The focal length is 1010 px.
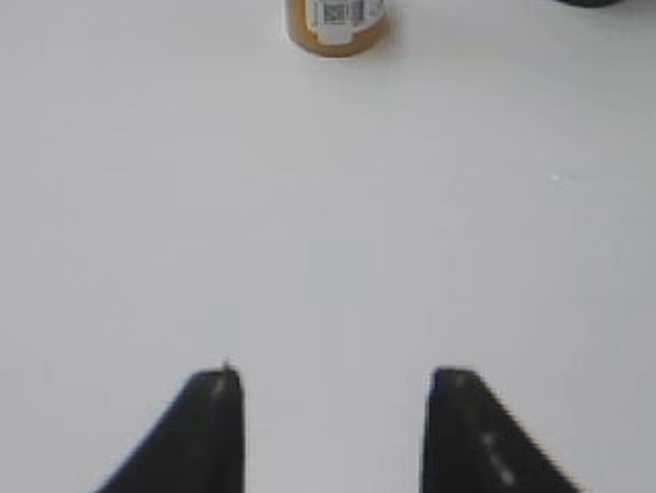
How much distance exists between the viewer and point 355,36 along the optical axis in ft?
1.626

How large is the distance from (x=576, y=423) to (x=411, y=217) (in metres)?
0.112

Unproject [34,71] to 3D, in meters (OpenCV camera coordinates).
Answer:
(-0.146, -0.087, 0.498)

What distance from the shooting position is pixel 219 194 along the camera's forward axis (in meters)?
0.444

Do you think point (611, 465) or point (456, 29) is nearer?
point (611, 465)

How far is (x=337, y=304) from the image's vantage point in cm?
40.6

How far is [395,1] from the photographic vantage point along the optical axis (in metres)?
0.532

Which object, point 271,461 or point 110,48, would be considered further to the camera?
point 110,48

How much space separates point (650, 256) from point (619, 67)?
0.393ft

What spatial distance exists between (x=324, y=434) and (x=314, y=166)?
134mm

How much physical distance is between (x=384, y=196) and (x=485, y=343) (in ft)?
0.276

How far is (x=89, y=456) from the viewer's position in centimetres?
36.6

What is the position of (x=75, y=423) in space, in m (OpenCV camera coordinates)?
(-0.092, 0.064, 0.374)

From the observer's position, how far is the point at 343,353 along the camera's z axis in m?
0.391

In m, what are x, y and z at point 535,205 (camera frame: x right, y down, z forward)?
(0.090, -0.018, 0.439)

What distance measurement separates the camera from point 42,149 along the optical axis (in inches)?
18.23

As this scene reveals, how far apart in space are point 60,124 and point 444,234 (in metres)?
0.189

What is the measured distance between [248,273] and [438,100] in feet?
0.442

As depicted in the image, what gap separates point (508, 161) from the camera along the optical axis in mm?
455

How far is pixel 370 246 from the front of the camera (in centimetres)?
42.4
